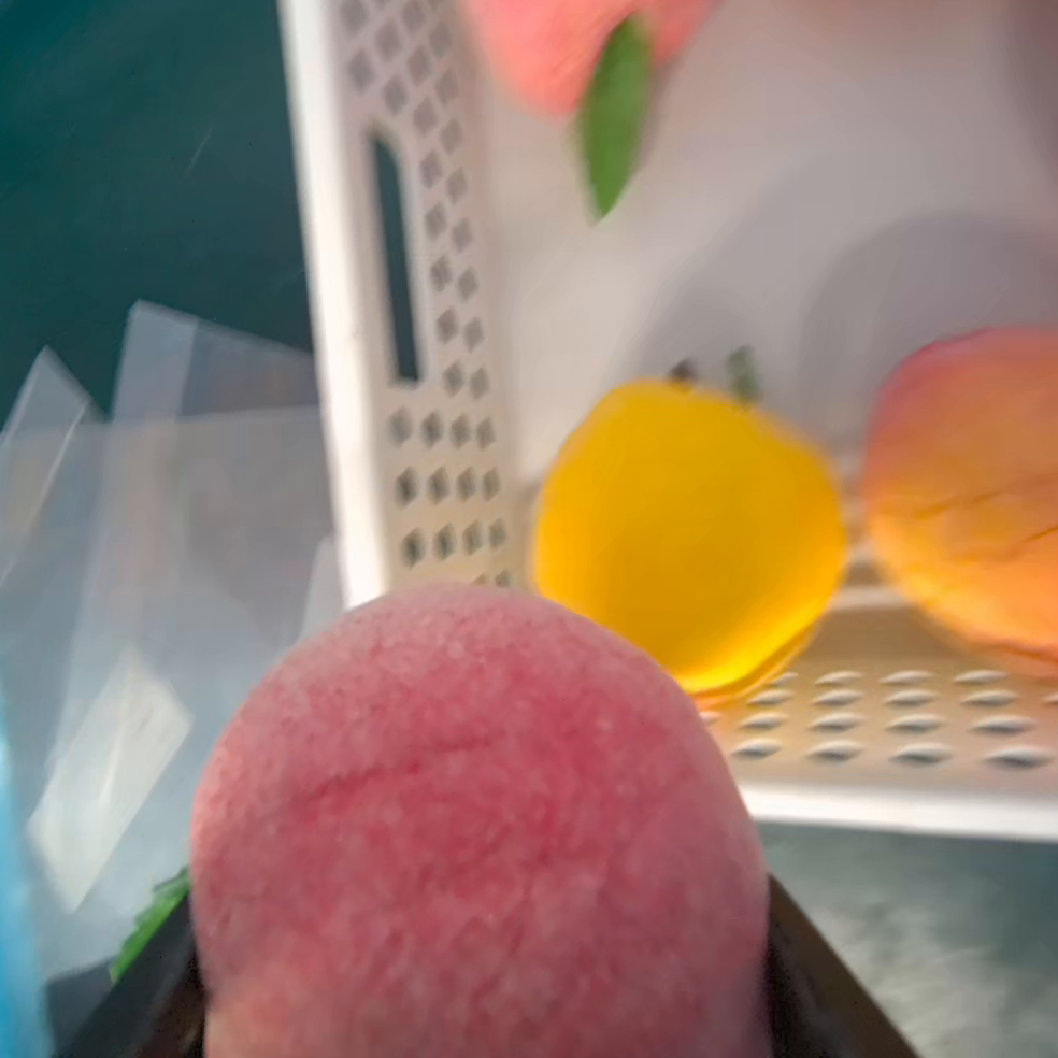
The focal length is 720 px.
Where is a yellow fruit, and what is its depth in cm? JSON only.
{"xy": [686, 523], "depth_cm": 15.2}
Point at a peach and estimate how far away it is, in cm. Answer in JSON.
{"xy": [479, 872], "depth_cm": 6.6}
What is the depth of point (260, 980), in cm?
6.7
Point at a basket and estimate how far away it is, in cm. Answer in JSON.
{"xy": [858, 210], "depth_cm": 19.4}
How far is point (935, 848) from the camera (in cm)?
19.2
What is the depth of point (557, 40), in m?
0.189
